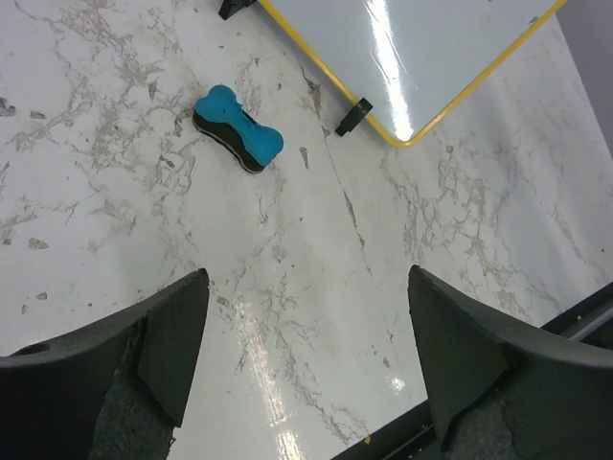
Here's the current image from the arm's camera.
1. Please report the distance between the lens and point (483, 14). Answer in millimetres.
330 mm
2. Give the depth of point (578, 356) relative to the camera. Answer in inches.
3.0 in
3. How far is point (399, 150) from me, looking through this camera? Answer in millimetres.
394 mm
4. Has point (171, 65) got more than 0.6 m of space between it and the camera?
No
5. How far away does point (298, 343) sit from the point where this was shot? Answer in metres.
0.302 m
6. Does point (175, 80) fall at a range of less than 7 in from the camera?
No
